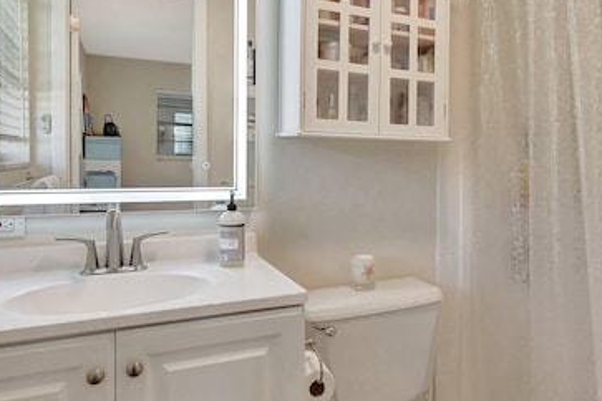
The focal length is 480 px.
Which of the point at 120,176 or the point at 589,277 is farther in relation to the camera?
the point at 120,176

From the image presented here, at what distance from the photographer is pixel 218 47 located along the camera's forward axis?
155cm

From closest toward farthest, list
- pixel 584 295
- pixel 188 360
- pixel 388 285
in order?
pixel 188 360
pixel 584 295
pixel 388 285

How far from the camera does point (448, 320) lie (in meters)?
1.85

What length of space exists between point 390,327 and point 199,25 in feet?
3.69

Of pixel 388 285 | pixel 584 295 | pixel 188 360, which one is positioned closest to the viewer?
pixel 188 360

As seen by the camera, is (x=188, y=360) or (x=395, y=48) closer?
(x=188, y=360)

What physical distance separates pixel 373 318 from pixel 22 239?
3.25ft

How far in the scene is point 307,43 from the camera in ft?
4.67

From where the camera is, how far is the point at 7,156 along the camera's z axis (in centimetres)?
142

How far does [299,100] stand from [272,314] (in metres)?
0.62

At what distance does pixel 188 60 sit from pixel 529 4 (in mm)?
1097

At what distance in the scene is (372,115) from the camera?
1514 millimetres

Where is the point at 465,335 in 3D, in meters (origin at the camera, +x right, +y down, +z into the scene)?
(0.64, 0.52, 1.85)

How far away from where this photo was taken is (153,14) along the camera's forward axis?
4.94 feet

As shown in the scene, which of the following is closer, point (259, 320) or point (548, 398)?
point (259, 320)

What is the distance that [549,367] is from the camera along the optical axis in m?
1.48

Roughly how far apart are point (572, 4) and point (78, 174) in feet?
4.91

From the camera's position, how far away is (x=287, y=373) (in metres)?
1.18

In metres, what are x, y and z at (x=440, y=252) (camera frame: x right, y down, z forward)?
(0.54, 0.20, 1.83)

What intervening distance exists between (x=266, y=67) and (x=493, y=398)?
4.69ft

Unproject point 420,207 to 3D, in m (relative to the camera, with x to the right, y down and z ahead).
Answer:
(0.46, 0.03, 1.80)

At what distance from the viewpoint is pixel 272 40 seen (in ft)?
5.14
